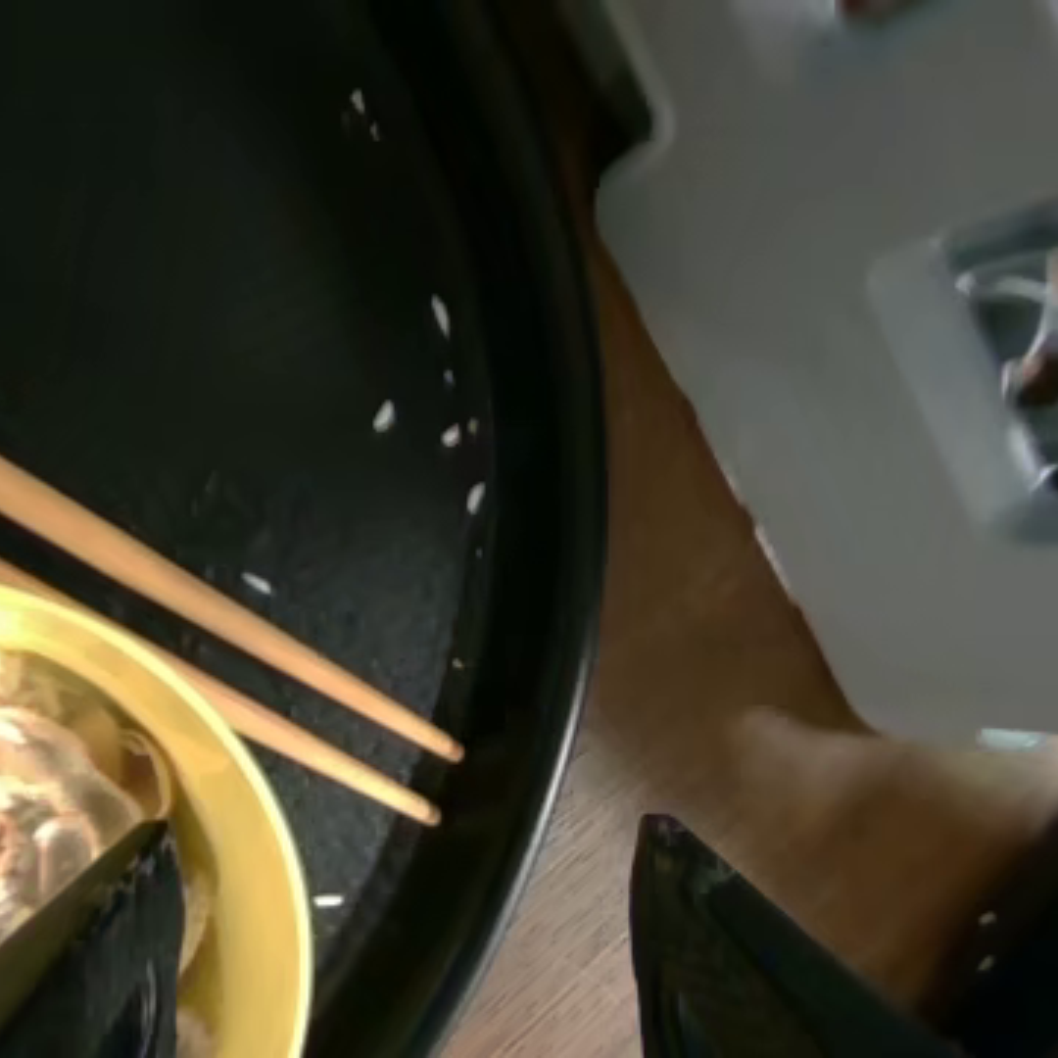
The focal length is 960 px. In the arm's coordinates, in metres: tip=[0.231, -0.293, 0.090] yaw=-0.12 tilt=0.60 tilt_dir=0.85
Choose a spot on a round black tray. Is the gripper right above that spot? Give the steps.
Round black tray: at (180, 233)
Where the gripper would land: (237, 725)
Offset right in the picture ≈ -0.010 m
Offset up in the picture ≈ 0.092 m
Picture right, in the arm's axes = (cos(yaw), sin(yaw)) = (cos(-0.12), sin(-0.12)) = (0.993, -0.120)
Picture up, in the arm's axes = (-sin(yaw), cos(yaw)) = (0.120, 0.993)
Move = offset right × picture right + offset up × picture up = -0.010 × (0.993, -0.120) + 0.092 × (0.120, 0.993) = (0.001, 0.093) m
Goal = tip + move = (0.231, -0.293) + (0.001, 0.093) = (0.232, -0.200) m
Distance to move = √(0.001² + 0.093²) = 0.093 m
Lined up (within 0.02 m)? 0.093 ≥ 0.02, so no
